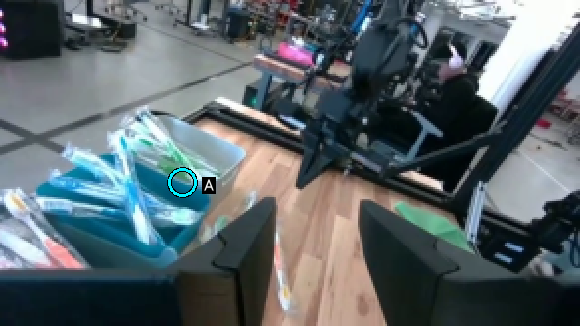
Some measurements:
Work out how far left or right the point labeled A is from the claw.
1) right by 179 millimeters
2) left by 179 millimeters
2)
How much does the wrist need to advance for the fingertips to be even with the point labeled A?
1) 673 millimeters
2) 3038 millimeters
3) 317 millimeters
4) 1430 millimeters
3)
